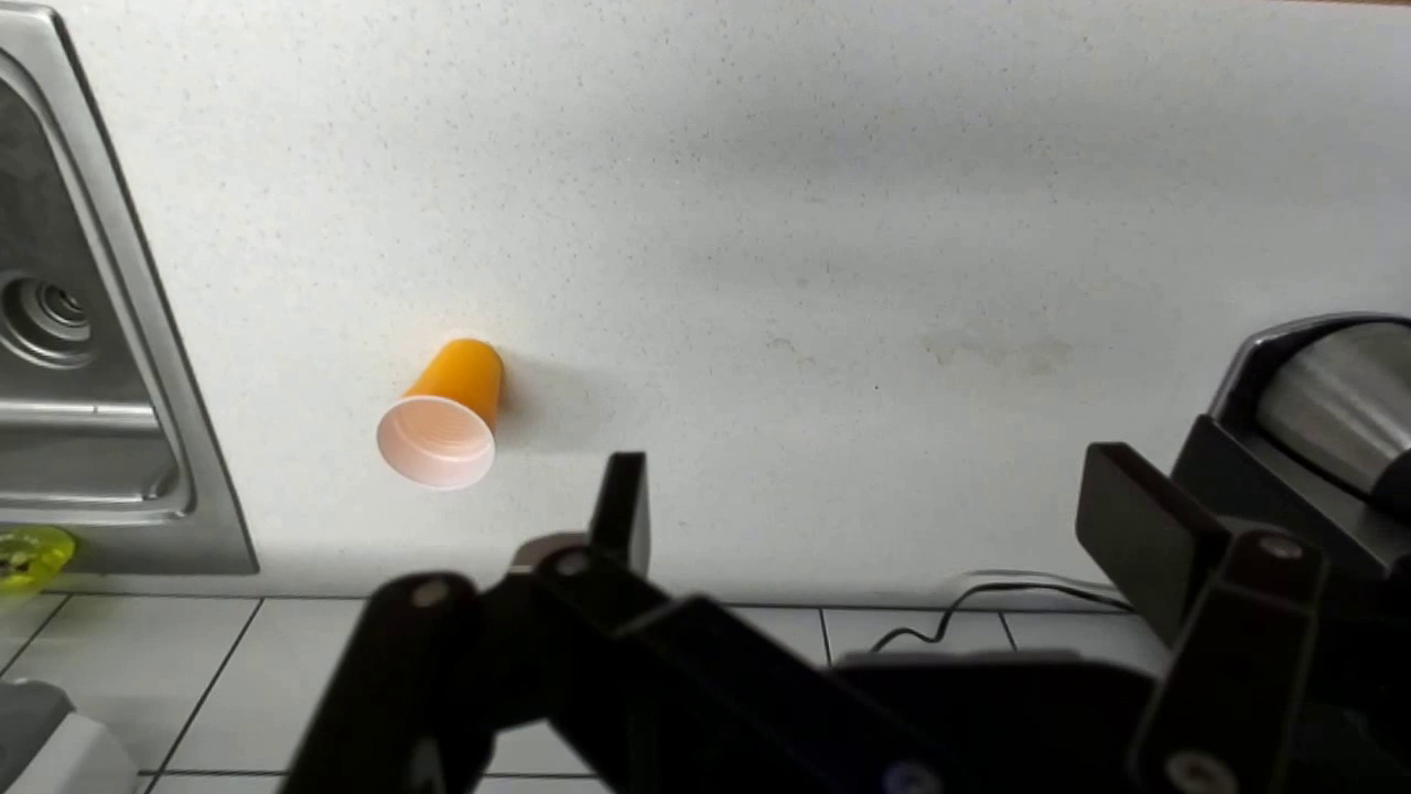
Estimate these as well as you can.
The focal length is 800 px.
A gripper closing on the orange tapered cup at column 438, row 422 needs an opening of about 8.3 centimeters.
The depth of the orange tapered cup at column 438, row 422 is 66.0 centimeters.
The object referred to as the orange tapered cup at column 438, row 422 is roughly 12.1 centimeters long.
